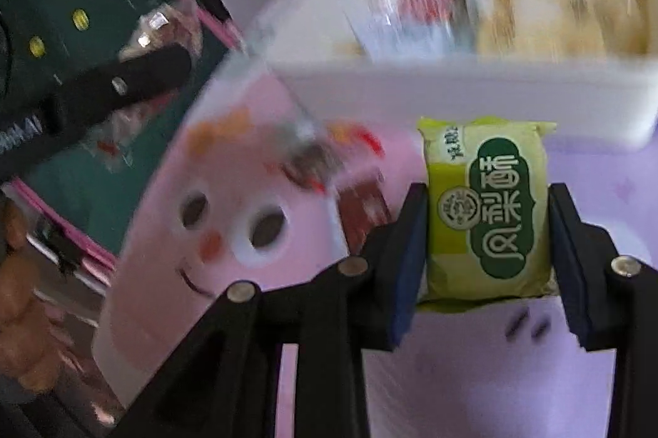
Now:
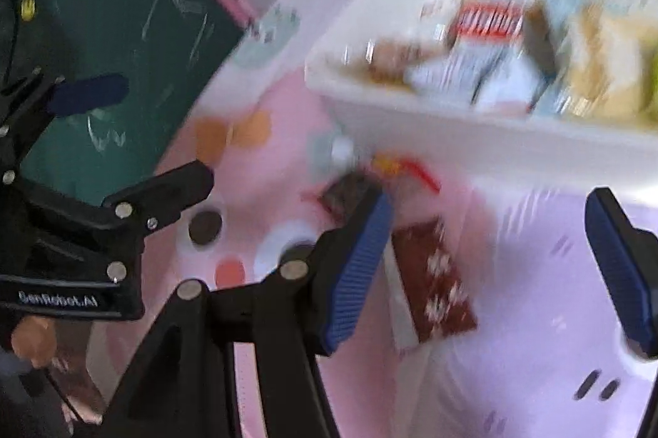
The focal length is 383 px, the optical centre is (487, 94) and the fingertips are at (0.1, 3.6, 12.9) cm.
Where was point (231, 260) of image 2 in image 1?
[211, 233]
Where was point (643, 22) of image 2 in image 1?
out of view
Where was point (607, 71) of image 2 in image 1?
[519, 22]
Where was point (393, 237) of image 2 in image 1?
[340, 195]
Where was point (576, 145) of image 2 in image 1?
[495, 85]
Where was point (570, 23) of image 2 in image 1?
out of view
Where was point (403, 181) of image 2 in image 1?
[351, 146]
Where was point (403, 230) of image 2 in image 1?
[349, 189]
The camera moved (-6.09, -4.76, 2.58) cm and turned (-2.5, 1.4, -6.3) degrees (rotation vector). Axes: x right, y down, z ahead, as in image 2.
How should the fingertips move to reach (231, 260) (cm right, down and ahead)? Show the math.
Same point in image 1: (211, 233)
Lens distortion: too large to triangulate
Depth ≈ 23.6 cm
Right of the camera ≈ -20.7 cm
Down from the camera ≈ 13.5 cm
From the fingertips = (right, down, depth) − fingertips = (-20.7, 13.5, 23.6) − (0.1, 3.6, 12.9) = (-20.8, 9.9, 10.7) cm
Between the fingers? no
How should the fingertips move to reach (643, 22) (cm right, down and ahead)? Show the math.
Same point in image 1: out of view, so can't triangulate
Depth ≈ 29.2 cm
Right of the camera ≈ 12.8 cm
Down from the camera ≈ -5.9 cm
From the fingertips = (right, down, depth) − fingertips = (12.8, -5.9, 29.2) − (0.1, 3.6, 12.9) = (12.7, -9.5, 16.3) cm
Between the fingers? no
